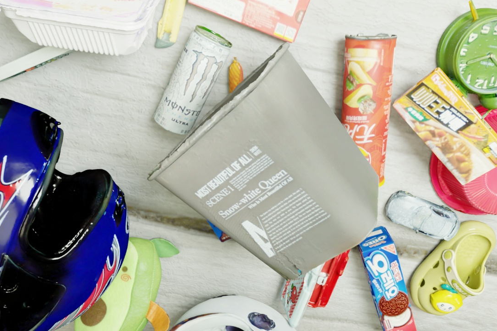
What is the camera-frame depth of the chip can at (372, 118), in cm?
60.1
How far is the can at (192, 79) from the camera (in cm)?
59.3
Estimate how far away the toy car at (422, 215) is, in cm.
68.6
